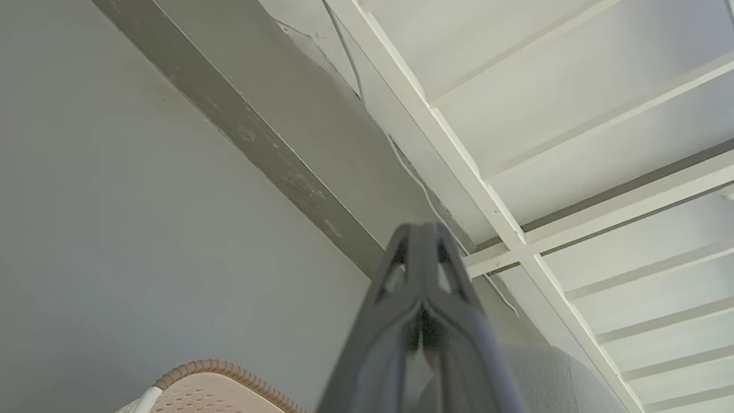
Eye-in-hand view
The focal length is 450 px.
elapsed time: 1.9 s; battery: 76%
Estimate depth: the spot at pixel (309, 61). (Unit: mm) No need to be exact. 872
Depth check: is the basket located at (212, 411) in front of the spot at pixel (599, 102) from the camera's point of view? Yep
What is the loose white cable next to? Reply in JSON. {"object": "loose white cable", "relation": "next to", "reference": "white ceiling frame"}
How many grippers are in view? There is one gripper in view.
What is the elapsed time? The elapsed time is 1.9 s.
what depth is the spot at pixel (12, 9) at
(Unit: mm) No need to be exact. 526
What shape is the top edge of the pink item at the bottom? Its top edge is curved.
